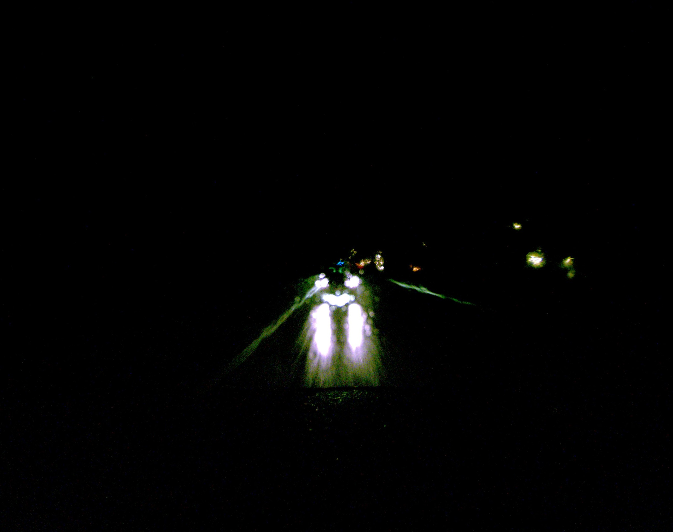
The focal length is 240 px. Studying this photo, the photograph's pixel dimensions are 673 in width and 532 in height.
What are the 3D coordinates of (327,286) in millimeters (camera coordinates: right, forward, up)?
(-497, 11067, -819)

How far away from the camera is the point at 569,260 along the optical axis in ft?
231

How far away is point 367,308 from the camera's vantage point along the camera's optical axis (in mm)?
9174

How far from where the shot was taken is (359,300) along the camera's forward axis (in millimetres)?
11345

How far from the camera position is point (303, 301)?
11.0 meters

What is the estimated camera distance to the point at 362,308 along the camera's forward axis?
29.9 feet

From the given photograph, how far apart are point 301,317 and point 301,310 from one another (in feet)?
4.14

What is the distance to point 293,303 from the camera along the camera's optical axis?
9952 mm

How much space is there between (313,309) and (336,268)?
3.59 m

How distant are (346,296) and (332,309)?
847 millimetres

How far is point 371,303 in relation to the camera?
1023 cm

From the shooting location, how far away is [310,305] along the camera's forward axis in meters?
10.3

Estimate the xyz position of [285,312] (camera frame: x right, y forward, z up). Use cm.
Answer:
(-179, 815, -149)

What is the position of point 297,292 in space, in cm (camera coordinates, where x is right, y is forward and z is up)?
(-226, 1337, -132)

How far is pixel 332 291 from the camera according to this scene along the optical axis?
1065 cm
